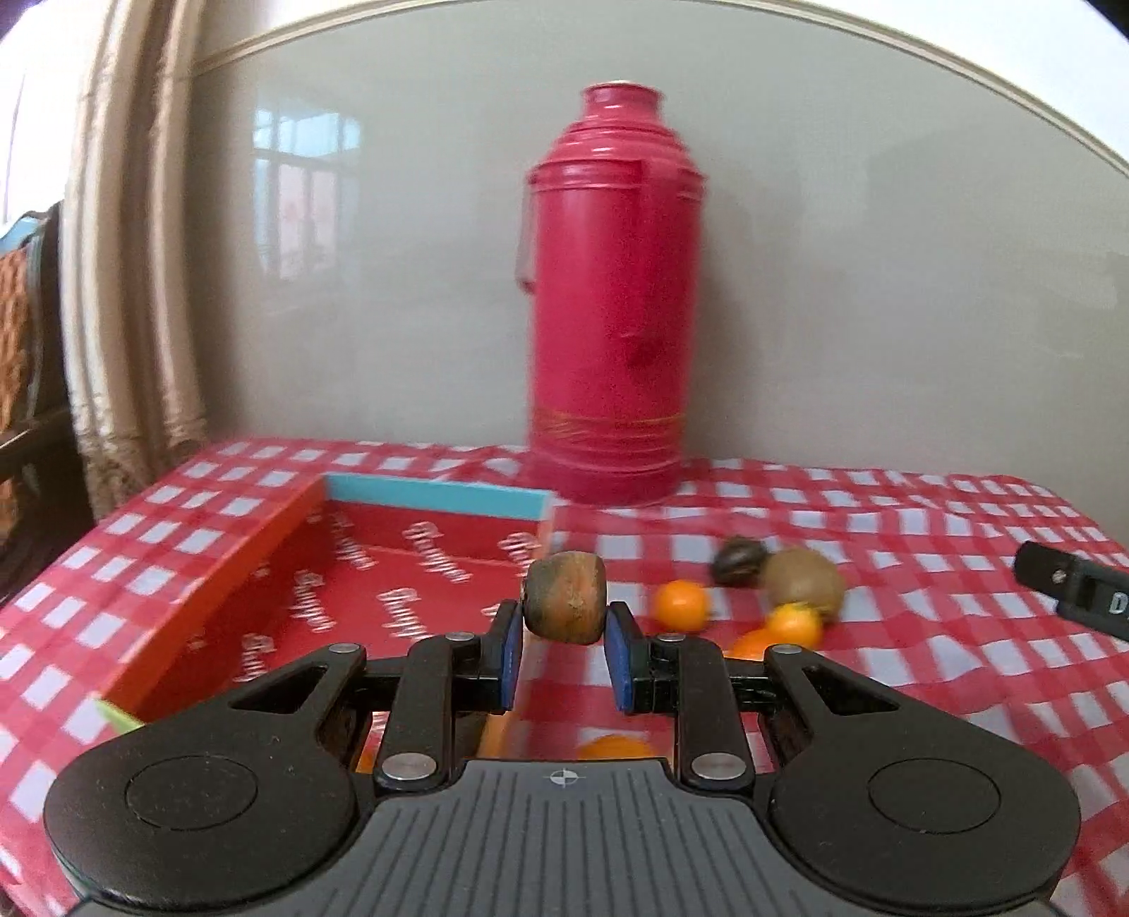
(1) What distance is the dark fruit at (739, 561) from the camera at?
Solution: 33.3 cm
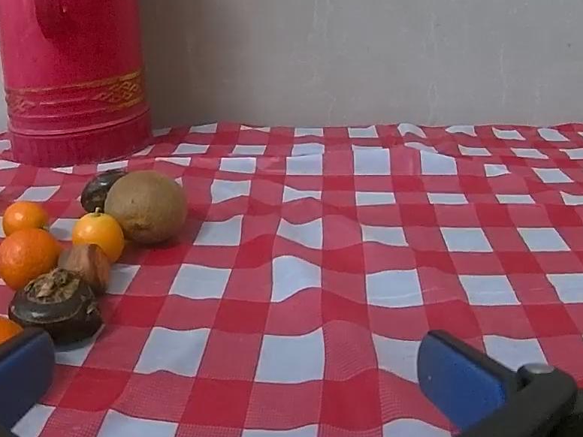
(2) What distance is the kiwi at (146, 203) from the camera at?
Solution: 34.4 cm
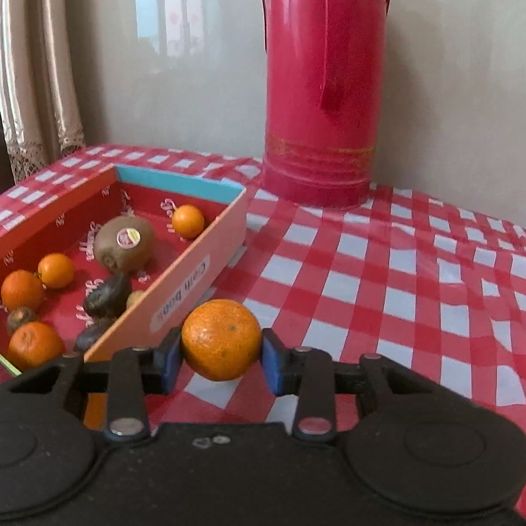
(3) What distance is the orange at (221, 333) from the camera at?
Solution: 11.5 cm
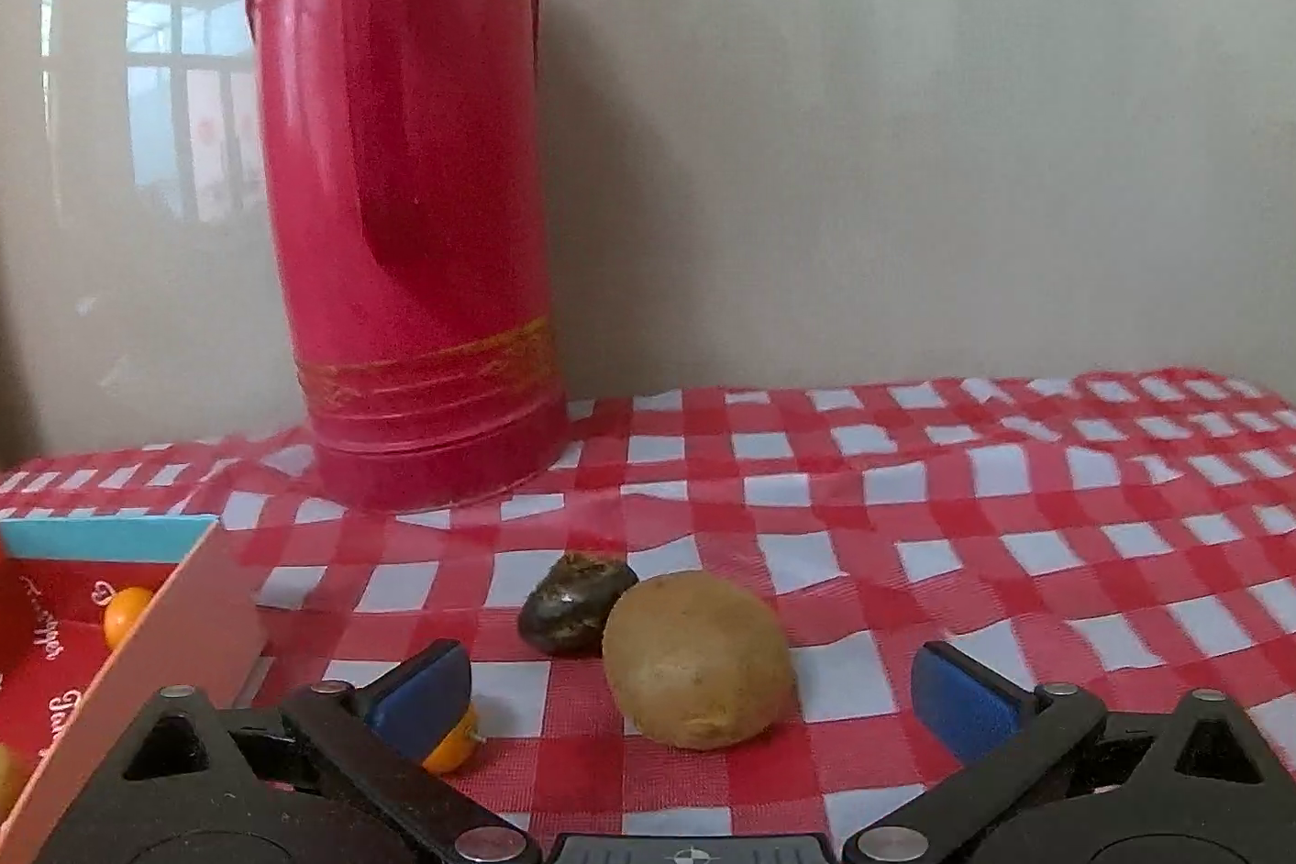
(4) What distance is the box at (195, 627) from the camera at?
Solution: 18.0 cm
